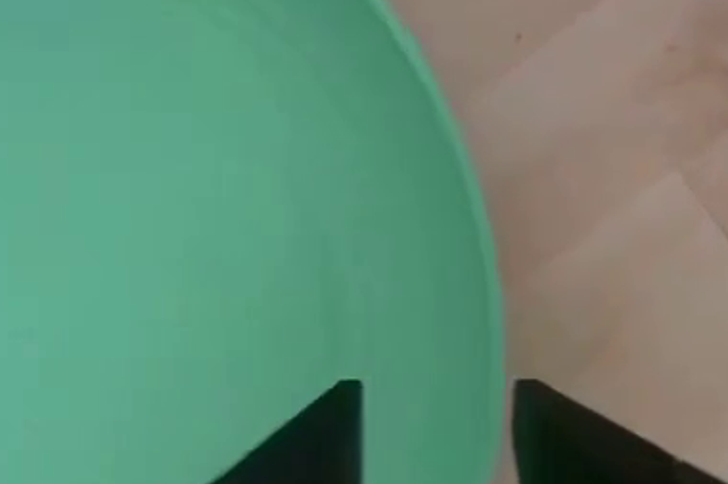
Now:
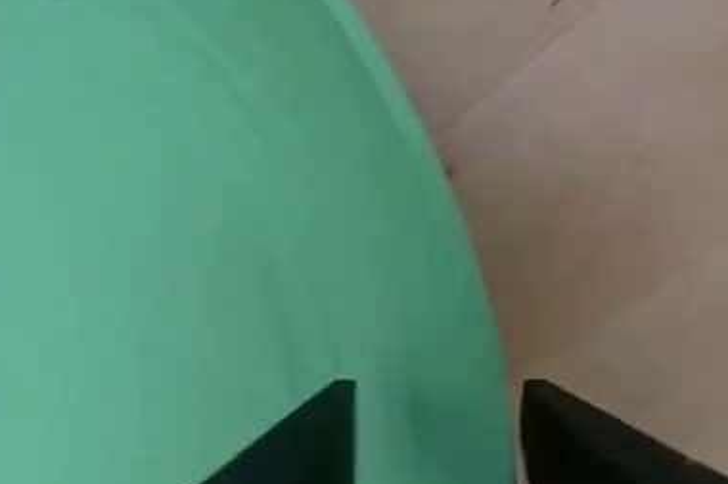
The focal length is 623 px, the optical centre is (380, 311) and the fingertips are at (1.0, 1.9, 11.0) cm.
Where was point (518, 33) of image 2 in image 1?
[494, 55]
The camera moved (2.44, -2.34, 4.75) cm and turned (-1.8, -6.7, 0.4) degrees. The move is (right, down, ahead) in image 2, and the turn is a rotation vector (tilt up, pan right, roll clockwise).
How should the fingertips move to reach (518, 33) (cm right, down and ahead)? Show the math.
Same point in image 1: (494, 55)
Lens distortion: small
Corrected for the turn = (494, 55) rotated by (1.8, 6.7, -0.4) degrees = (571, 23)
Disparity in x = 571 - 518 = 53 px
Pixels from centre = 571 - 380 = 191 px
Depth = (focal length * move right - pixels from centre * move ahead) / disparity = (623 * 2.44 - 191 * 4.75) / 53 = (1520.12 - 907.25) / 53 = 612.87 / 53 = 11.6 cm
Right of the camera = (x - centre x) * depth / focal length = (518 - 380) * 11.6 / 623 = 2.6 cm
Down from the camera = (y - centre y) * depth / focal length = (33 - 311) * 11.6 / 623 = -5.2 cm
Offset = (right, down, depth) - fingertips = (2.6, -5.2, 11.6) - (1.0, 1.9, 11.0) = (1.6, -7.1, 0.6) cm
Between the fingers? no
